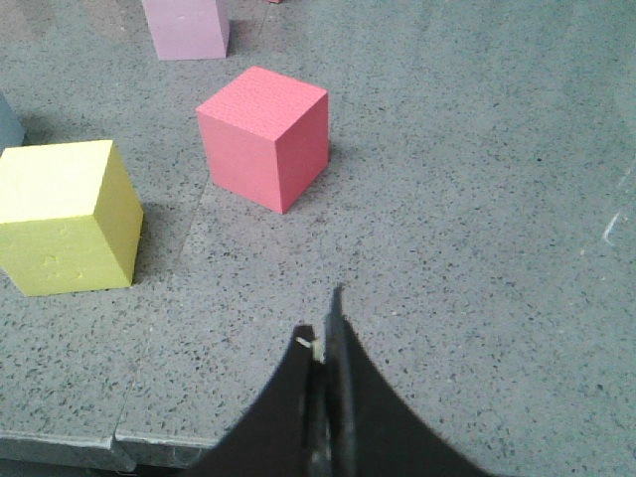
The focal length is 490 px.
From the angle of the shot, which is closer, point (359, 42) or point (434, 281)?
point (434, 281)

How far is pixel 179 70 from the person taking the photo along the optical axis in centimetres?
44.9

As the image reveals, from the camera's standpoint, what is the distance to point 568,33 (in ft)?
1.589

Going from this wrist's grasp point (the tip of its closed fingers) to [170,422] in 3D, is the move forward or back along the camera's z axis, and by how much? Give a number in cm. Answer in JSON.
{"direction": "forward", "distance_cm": 11.8}

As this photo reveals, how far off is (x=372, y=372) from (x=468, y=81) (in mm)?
391

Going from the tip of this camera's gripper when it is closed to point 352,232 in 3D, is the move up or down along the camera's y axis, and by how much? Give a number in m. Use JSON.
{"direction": "up", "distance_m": 0.029}

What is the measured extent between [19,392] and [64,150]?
5.07 inches

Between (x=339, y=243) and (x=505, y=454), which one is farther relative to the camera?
(x=339, y=243)

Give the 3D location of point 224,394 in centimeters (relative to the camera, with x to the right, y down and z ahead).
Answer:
(-4.5, 8.3, 24.4)

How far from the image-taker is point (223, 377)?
25.0 centimetres

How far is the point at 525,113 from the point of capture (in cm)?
39.5

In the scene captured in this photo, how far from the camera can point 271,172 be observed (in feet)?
0.984

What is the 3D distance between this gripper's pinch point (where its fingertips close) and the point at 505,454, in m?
0.152

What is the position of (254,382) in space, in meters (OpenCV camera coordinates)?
(-0.030, 0.078, 0.247)

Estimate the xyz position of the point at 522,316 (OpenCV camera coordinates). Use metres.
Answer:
(0.114, 0.049, 0.270)

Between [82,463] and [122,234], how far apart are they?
0.391 ft

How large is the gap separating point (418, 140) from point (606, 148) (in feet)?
0.448

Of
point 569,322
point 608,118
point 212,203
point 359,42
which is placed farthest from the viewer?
point 359,42

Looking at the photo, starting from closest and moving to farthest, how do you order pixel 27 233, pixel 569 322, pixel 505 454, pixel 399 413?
pixel 399 413 → pixel 505 454 → pixel 27 233 → pixel 569 322

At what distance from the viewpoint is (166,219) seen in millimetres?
324

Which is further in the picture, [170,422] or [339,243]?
[339,243]

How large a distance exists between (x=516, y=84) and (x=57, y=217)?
0.370 m

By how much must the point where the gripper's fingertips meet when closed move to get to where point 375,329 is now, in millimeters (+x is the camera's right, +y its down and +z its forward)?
(30, 24, 150)

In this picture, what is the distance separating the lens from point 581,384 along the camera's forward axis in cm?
24.4

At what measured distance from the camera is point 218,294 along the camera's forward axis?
0.930 ft

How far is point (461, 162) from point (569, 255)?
0.327ft

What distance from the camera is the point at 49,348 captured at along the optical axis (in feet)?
0.862
